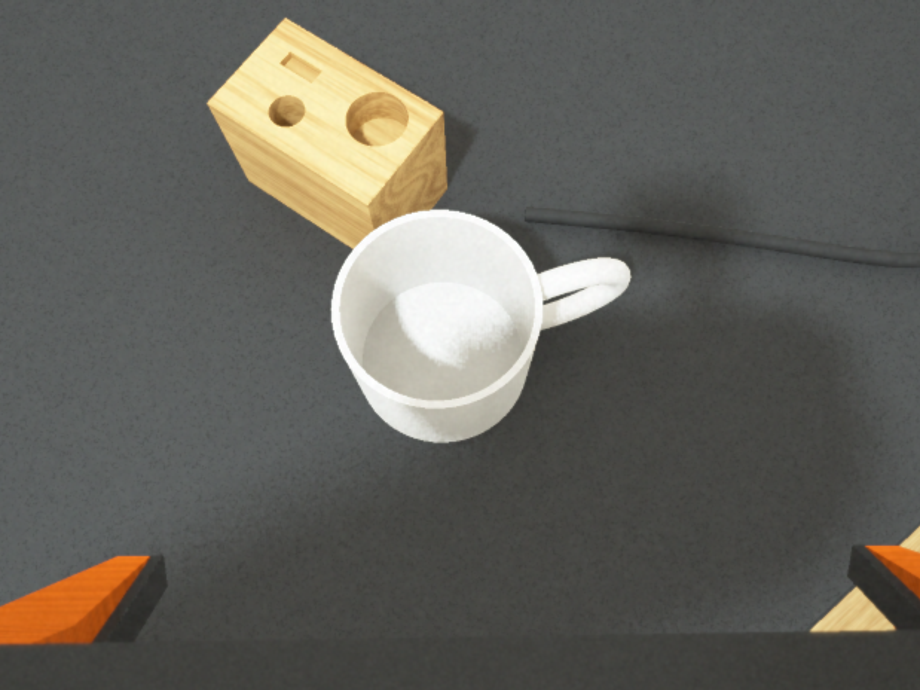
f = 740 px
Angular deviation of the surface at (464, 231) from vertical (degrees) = 0
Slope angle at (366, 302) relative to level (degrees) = 90
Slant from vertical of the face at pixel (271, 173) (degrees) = 0
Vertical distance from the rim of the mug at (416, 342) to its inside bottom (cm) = 6.1
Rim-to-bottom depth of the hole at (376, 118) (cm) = 1.7
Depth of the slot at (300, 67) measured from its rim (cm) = 0.3
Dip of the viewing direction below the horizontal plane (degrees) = 72
